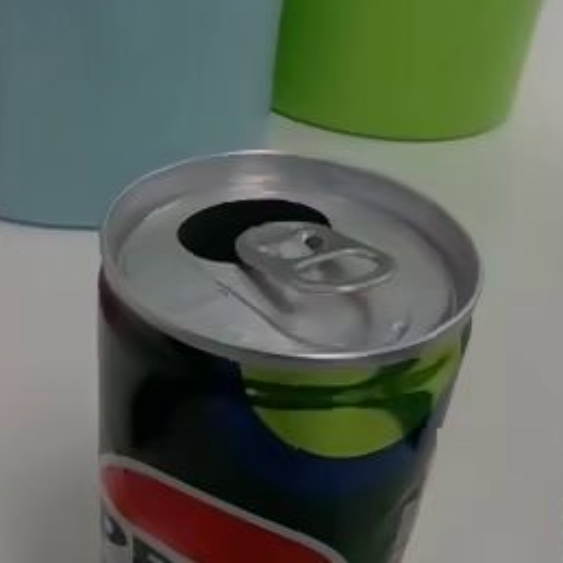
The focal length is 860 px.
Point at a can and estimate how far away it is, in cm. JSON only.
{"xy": [283, 459], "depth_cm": 10.6}
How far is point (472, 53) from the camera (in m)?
0.379
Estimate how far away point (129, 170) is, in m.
0.300
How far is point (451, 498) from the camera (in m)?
0.217
